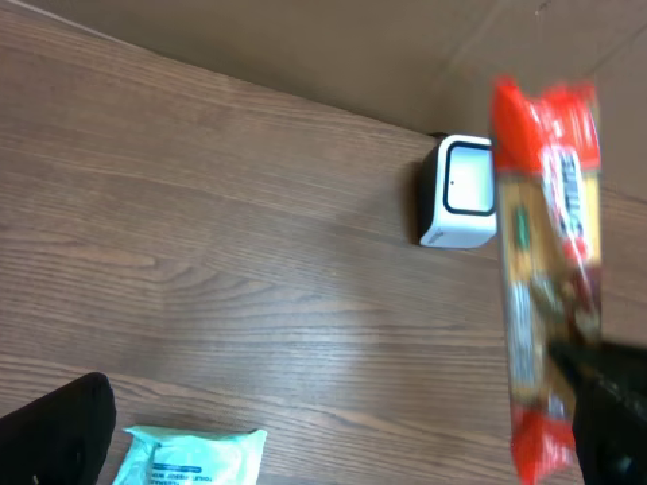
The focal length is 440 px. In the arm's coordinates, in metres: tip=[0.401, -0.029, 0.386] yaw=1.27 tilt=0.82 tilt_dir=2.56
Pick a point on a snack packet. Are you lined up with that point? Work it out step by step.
Snack packet: at (549, 270)
Where the gripper would land if lowered vertically: (230, 390)
Error right in the picture ≈ 0.182 m
Error up in the picture ≈ 0.077 m
Picture right, in the arm's axes = (cos(yaw), sin(yaw)) = (cos(1.27), sin(1.27)) = (0.296, 0.955)
Picture up, in the arm's axes = (-sin(yaw), cos(yaw)) = (-0.955, 0.296)
Move = error right × picture right + error up × picture up = 0.182 × (0.296, 0.955) + 0.077 × (-0.955, 0.296) = (-0.020, 0.197) m
Target = tip + move = (0.401, -0.029) + (-0.020, 0.197) = (0.381, 0.168) m
Distance to move = √((-0.020)² + 0.197²) = 0.198 m
Lined up (within 0.02 m)? 0.198 ≥ 0.02, so no
